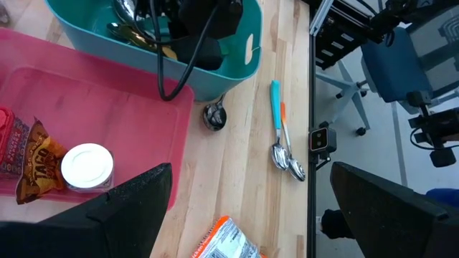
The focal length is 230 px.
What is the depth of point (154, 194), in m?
0.09
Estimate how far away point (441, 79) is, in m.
1.46
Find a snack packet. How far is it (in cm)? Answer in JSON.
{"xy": [36, 161], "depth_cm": 21.7}
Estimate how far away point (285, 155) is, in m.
0.44
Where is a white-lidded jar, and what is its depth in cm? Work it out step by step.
Position in the image: (88, 166)
Edges: (87, 143), (87, 191)
Apparent size = 191 - 143 = 48 px
Actual size ≈ 4.6 cm
Distance from the camera = focal length × actual size / apparent size = 230 × 4.6 / 48 = 22.0 cm
